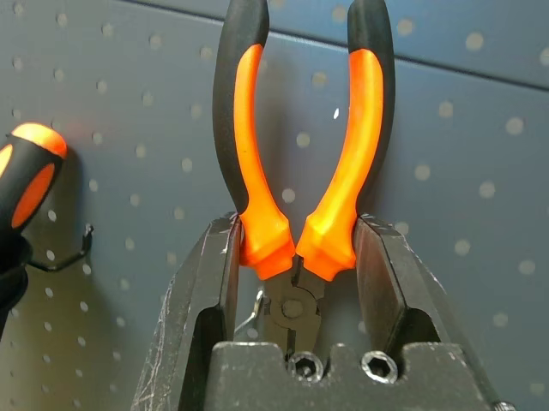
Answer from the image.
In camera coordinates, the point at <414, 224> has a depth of 5.8 in.
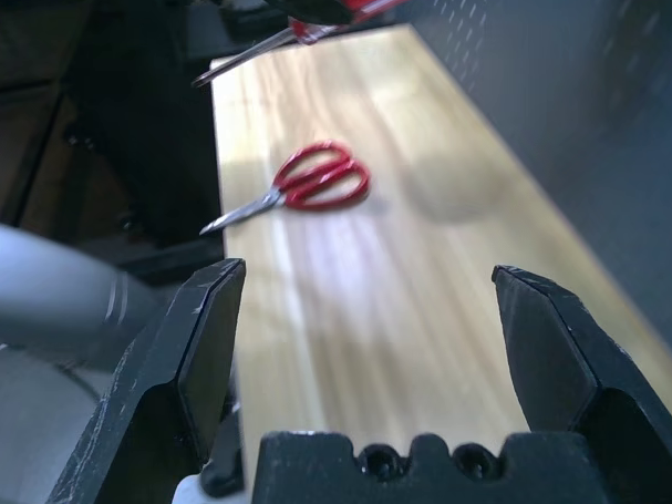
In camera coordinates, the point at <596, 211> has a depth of 13.5 in.
